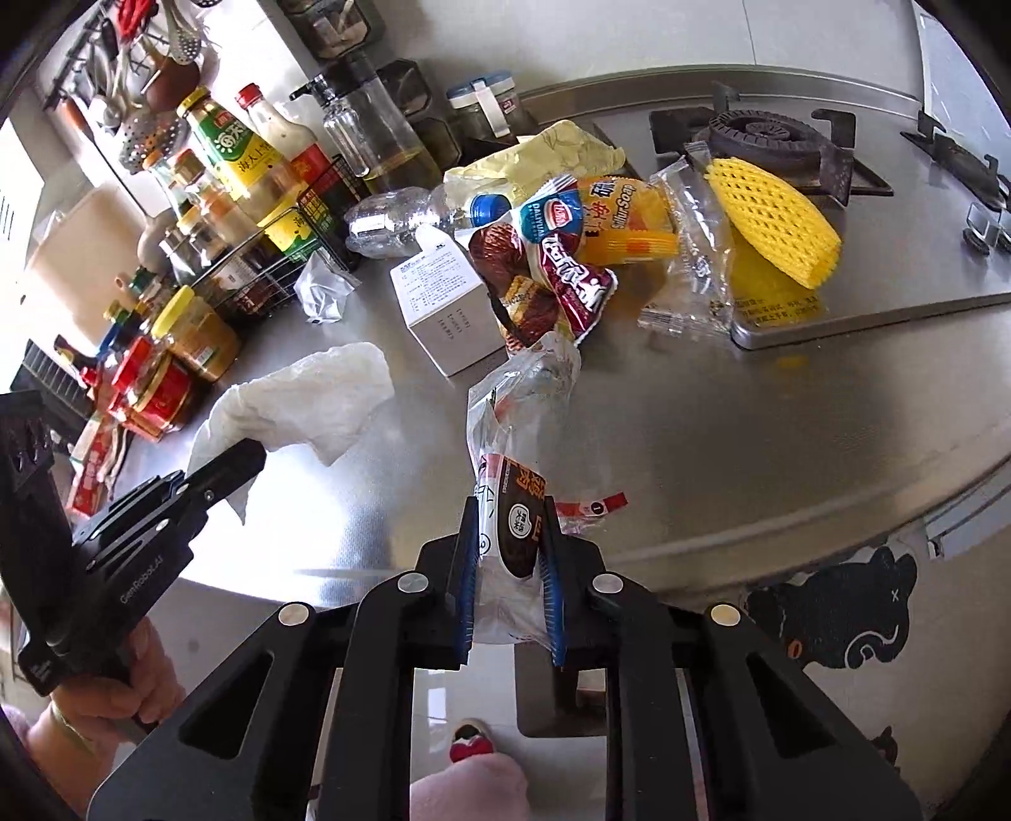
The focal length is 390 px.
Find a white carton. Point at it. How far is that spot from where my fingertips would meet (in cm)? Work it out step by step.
Where the fingertips would meet: pixel (507, 522), depth ≈ 12.9 cm
White carton: pixel (443, 304), depth ≈ 18.3 cm
Ahead = object depth - fingertip depth = 18.3 - 12.9 = 5.4 cm
Right of the fingertips ≈ -3.1 cm
Down from the fingertips ≈ -9.1 cm
Total distance = sqrt(ahead^2 + right^2 + down^2) = sqrt(5.4^2 + (-3.1)^2 + (-9.1)^2) = 11.0 cm
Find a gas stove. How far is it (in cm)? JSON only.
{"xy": [771, 139], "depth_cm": 19.7}
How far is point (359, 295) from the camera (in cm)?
31.6
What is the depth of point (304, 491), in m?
0.216
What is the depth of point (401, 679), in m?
0.051
